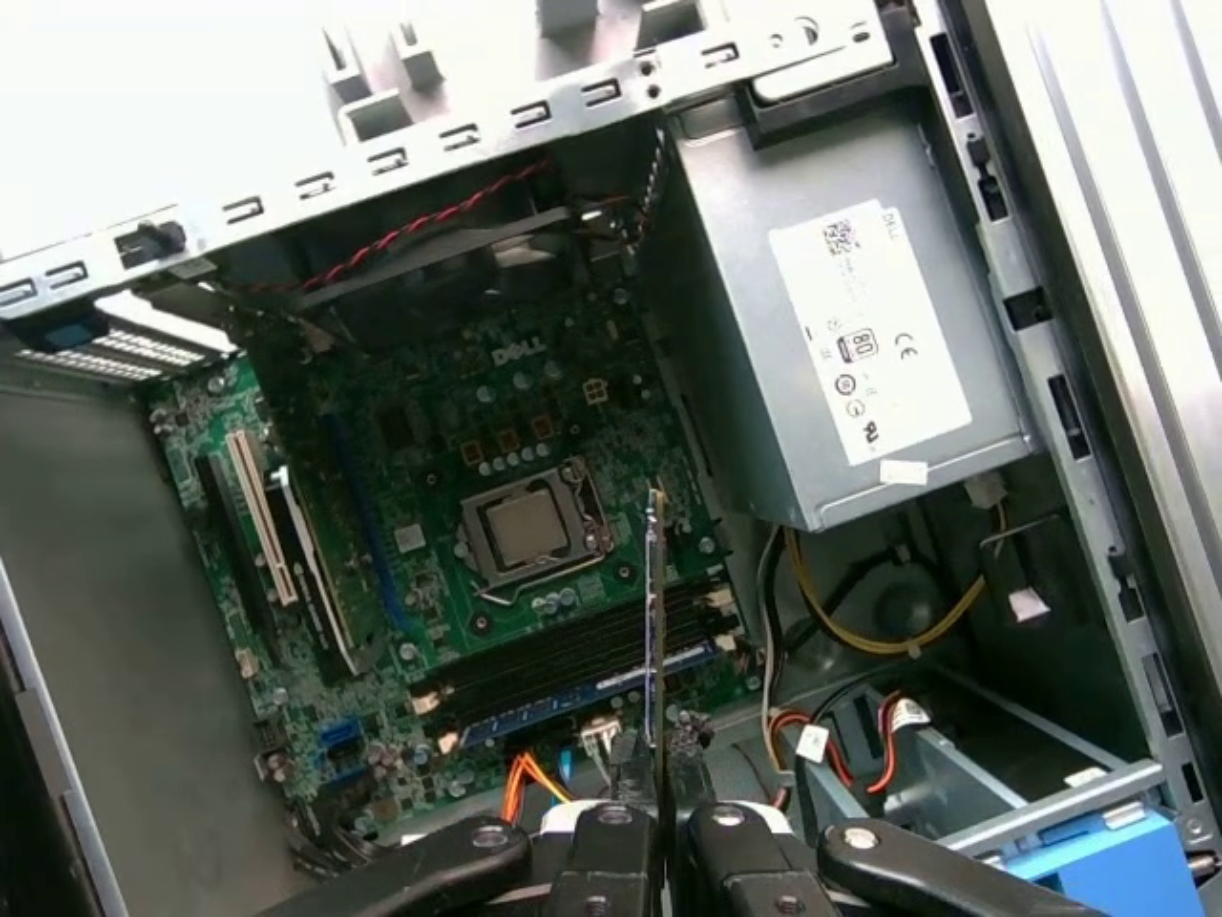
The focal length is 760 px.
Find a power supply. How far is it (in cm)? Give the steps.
Location: (841, 327)
Opposite edges: (769, 145), (897, 501)
Span in pixels = √((897 - 769)² + (501 - 145)²) = 378 px
Actual span ≈ 12.0 cm
Distance = focal length · actual span / span in pixels = 760 · 12.0 / 378 = 24.1 cm
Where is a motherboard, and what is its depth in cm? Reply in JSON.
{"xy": [554, 413], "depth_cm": 37.6}
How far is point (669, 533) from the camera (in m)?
0.37
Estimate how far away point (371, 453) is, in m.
0.37
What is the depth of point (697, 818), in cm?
11.1
